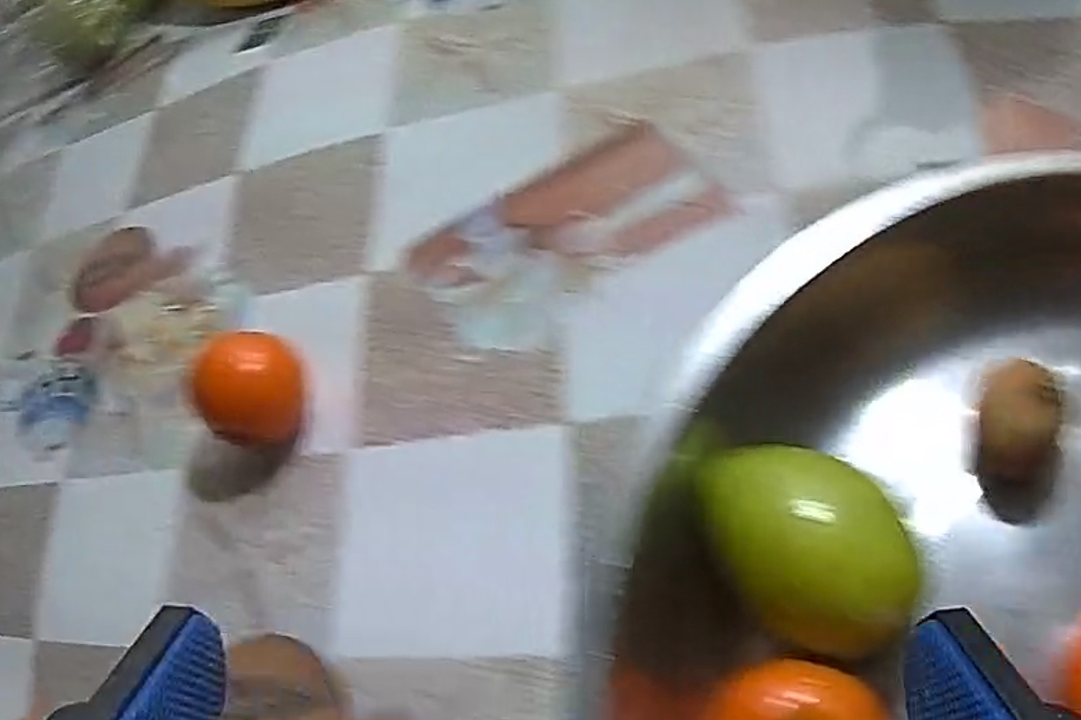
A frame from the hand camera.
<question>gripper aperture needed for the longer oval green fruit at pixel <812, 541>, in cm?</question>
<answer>Around 3.6cm.</answer>
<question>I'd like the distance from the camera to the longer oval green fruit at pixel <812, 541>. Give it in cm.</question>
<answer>Around 16.1cm.</answer>
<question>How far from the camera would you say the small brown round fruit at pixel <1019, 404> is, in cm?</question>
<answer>Around 16.9cm.</answer>
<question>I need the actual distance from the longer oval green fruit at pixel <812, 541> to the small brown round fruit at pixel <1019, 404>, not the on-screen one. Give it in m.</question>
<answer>Around 0.059m.</answer>
